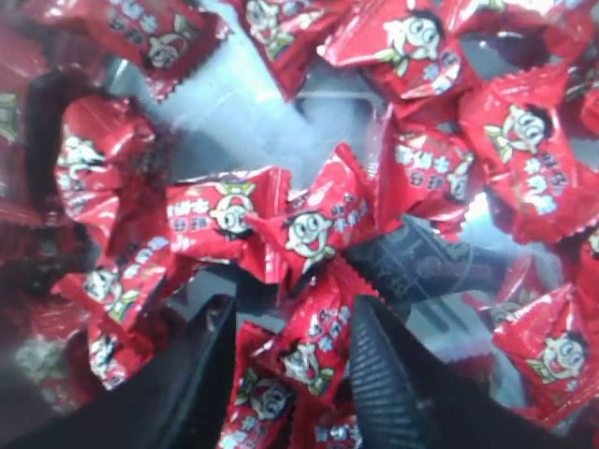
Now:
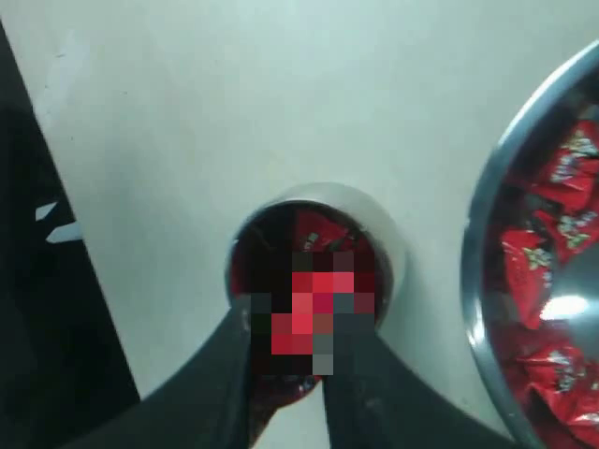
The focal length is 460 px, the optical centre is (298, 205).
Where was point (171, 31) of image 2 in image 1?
out of view
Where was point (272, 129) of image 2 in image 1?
out of view
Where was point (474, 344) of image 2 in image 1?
out of view
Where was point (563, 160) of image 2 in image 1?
[61, 183]
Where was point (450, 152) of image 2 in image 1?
out of view
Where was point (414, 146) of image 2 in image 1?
out of view
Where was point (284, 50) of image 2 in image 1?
out of view
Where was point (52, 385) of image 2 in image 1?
out of view
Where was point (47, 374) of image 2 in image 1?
out of view
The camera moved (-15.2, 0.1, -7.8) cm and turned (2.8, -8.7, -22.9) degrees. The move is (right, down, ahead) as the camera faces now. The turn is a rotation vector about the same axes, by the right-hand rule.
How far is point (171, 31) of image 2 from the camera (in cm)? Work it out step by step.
Same point in image 1: out of view, so can't triangulate
Depth by eye ≈ 27.3 cm
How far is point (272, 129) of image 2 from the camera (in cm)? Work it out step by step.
Same point in image 1: out of view, so can't triangulate
Depth by eye ≈ 26.0 cm
